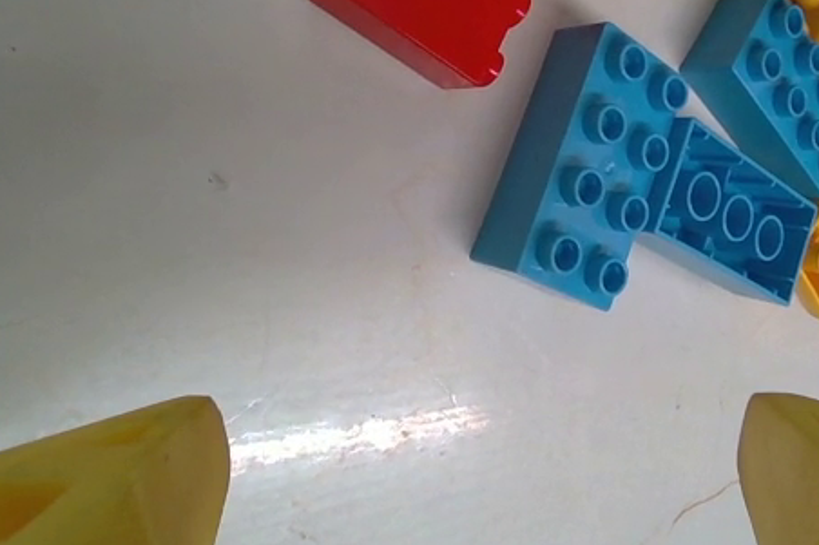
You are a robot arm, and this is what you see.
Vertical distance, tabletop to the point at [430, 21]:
15 millimeters.
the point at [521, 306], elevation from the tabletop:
0 millimeters.
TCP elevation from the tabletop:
68 millimeters.
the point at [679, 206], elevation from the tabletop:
20 millimeters.
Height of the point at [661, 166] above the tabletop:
24 millimeters.
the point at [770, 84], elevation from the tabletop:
19 millimeters.
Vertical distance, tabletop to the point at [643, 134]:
22 millimeters.
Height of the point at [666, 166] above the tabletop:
21 millimeters.
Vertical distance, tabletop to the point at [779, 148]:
16 millimeters.
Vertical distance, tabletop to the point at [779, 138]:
18 millimeters.
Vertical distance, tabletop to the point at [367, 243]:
0 millimeters.
